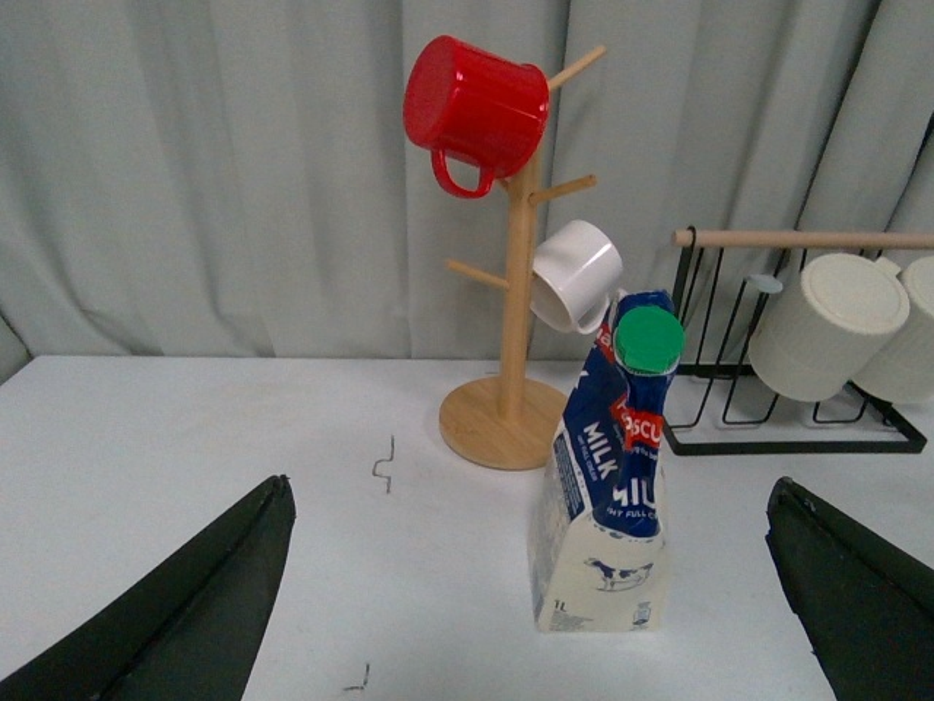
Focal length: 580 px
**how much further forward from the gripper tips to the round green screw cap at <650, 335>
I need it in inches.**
6.3 in in the pointing direction.

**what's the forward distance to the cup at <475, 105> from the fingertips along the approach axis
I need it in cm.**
Estimated 29.8 cm.

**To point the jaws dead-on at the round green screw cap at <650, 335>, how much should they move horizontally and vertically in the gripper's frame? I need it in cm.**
It's 7.5 cm to the right and 5.4 cm down.

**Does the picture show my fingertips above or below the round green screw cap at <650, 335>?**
The fingertips appear below the round green screw cap at <650, 335> in the picture.

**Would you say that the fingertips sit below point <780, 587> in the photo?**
Nope.

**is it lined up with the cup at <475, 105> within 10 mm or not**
Nope

